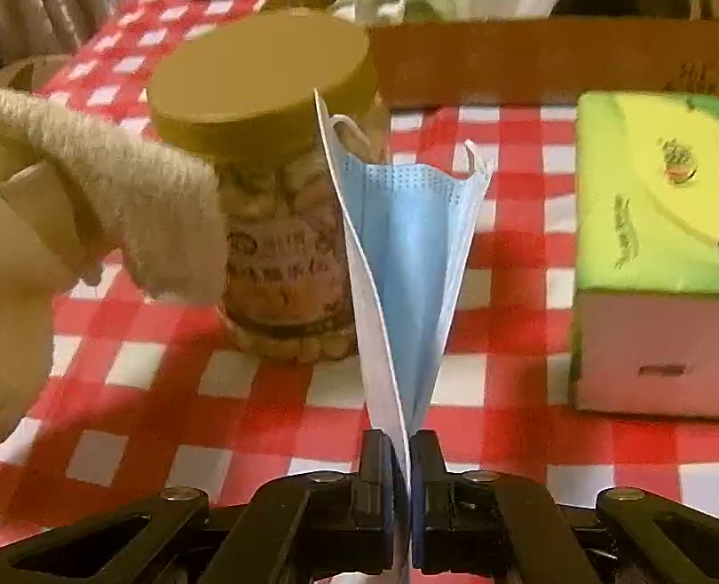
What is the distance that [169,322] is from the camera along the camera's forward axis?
0.342m

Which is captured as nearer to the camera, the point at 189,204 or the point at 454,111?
the point at 189,204

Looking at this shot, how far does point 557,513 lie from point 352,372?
222mm

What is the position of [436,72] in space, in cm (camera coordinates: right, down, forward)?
(4.9, -14.3, 41.3)

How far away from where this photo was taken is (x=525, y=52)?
15.33 inches

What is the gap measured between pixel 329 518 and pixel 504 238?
0.268m

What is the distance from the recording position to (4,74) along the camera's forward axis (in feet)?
6.295

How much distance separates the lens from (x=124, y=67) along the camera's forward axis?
1.861ft

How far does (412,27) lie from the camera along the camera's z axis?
15.32 inches

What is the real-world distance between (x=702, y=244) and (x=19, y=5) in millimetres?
2258

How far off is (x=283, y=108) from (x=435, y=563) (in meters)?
0.169

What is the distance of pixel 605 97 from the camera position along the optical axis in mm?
279

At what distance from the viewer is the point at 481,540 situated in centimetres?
8.9

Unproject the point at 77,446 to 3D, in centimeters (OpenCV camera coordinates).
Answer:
(-13.7, 7.4, 29.5)

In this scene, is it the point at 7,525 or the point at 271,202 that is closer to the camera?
the point at 271,202

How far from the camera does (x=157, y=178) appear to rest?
220 mm

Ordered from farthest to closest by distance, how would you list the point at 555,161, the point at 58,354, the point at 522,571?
the point at 555,161
the point at 58,354
the point at 522,571

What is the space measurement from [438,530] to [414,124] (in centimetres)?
36.9

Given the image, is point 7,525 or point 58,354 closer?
point 7,525

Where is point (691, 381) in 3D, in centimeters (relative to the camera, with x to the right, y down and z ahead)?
(12.5, 3.4, 22.7)

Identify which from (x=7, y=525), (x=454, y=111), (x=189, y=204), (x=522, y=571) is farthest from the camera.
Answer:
(x=454, y=111)

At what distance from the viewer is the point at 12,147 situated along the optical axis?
210mm

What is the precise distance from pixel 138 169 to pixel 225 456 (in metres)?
0.131
